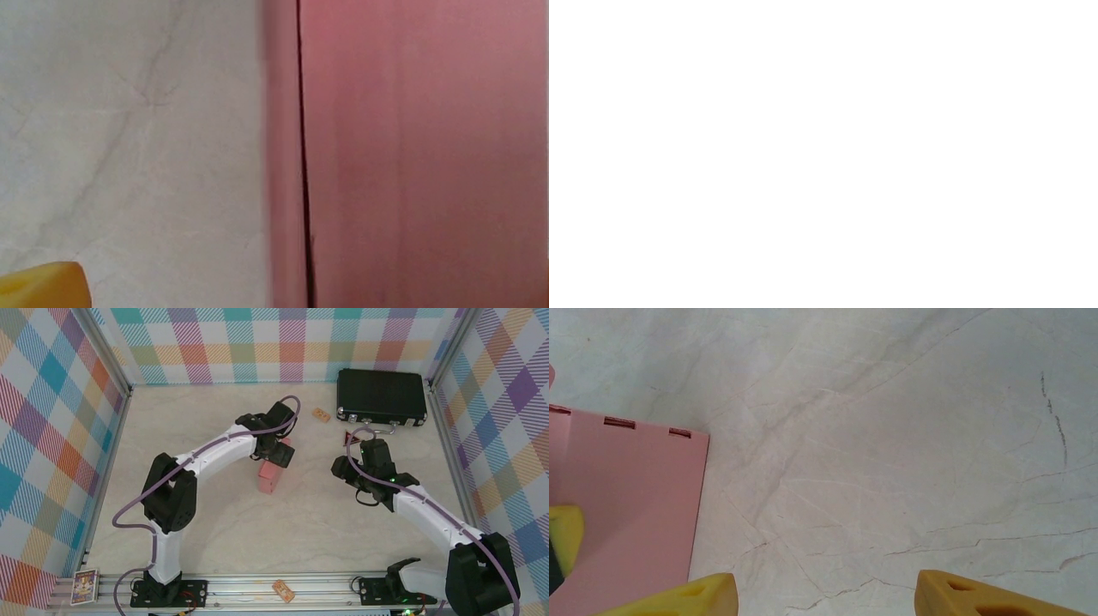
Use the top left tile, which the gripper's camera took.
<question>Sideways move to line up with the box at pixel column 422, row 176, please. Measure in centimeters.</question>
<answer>1.8 to the right</answer>
